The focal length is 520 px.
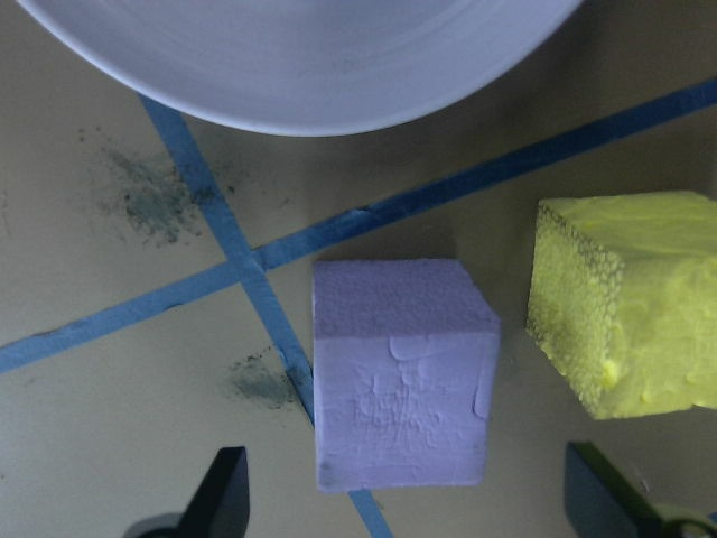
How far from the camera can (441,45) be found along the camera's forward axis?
16.4cm

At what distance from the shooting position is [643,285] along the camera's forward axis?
152mm

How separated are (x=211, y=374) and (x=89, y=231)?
0.076 m

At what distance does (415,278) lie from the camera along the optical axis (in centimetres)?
18.9

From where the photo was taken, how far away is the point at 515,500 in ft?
0.883

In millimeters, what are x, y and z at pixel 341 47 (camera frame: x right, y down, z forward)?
(-8, -70, 166)

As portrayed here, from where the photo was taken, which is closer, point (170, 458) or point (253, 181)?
point (253, 181)

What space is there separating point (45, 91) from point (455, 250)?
0.509 ft

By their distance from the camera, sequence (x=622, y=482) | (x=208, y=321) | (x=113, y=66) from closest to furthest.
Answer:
(x=622, y=482) → (x=113, y=66) → (x=208, y=321)

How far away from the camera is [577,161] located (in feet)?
0.643

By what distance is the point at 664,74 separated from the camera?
7.29 inches

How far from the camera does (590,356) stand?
0.172m

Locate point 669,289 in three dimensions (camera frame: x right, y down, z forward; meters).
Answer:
(0.090, 0.007, 0.154)

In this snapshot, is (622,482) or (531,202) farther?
(531,202)

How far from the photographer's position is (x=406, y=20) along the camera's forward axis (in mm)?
165

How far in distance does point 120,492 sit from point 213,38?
0.682 feet

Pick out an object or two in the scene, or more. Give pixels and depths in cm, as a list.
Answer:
- yellow block (634,303): 15.4 cm
- purple block (398,376): 15.6 cm

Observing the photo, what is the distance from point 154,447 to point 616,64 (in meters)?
0.246
